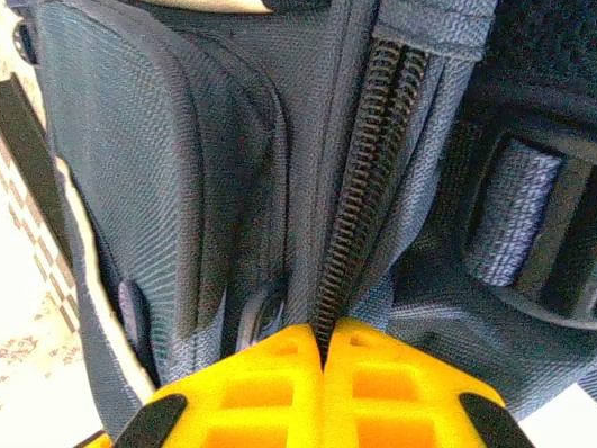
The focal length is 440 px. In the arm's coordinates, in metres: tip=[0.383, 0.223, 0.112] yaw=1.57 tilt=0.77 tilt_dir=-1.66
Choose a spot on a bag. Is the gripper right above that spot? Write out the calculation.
Bag: at (356, 70)
Going straight down, the gripper lands at: (363, 313)
Gap right in the image ≈ 0.000 m
Gap up in the image ≈ 0.057 m
Image right, in the arm's axes = (cos(yaw), sin(yaw)) = (cos(1.57), sin(1.57)) = (0.001, 1.000)
Image up, in the arm's axes = (-sin(yaw), cos(yaw)) = (-1.000, 0.001)
Move = gap right × image right + gap up × image up = 0.000 × (0.001, 1.000) + 0.057 × (-1.000, 0.001) = (-0.057, 0.000) m
Target = tip + move = (0.383, 0.223) + (-0.057, 0.000) = (0.326, 0.223) m
Length of the move = √((-0.057)² + 0.000²) = 0.057 m
Lined up (within 0.02 m)? 0.057 ≥ 0.02, so no
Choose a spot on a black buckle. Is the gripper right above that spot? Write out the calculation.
Black buckle: at (591, 233)
Going straight down, the gripper lands at: (363, 313)
Gap right in the image ≈ 0.037 m
Gap up in the image ≈ 0.026 m
Image right, in the arm's axes = (cos(yaw), sin(yaw)) = (cos(1.57), sin(1.57)) = (0.001, 1.000)
Image up, in the arm's axes = (-sin(yaw), cos(yaw)) = (-1.000, 0.001)
Move = gap right × image right + gap up × image up = 0.037 × (0.001, 1.000) + 0.026 × (-1.000, 0.001) = (-0.026, 0.037) m
Target = tip + move = (0.383, 0.223) + (-0.026, 0.037) = (0.357, 0.260) m
Length of the move = √((-0.026)² + 0.037²) = 0.045 m
Lined up (within 0.02 m)? 0.045 ≥ 0.02, so no
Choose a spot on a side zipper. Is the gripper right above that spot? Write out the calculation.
Side zipper: at (397, 65)
Going straight down, the gripper lands at: (363, 313)
Gap right in the image ≈ 0.007 m
Gap up in the image ≈ 0.058 m
Image right, in the arm's axes = (cos(yaw), sin(yaw)) = (cos(1.57), sin(1.57)) = (0.001, 1.000)
Image up, in the arm's axes = (-sin(yaw), cos(yaw)) = (-1.000, 0.001)
Move = gap right × image right + gap up × image up = 0.007 × (0.001, 1.000) + 0.058 × (-1.000, 0.001) = (-0.058, 0.007) m
Target = tip + move = (0.383, 0.223) + (-0.058, 0.007) = (0.325, 0.230) m
Length of the move = √((-0.058)² + 0.007²) = 0.058 m
Lined up (within 0.02 m)? 0.058 ≥ 0.02, so no
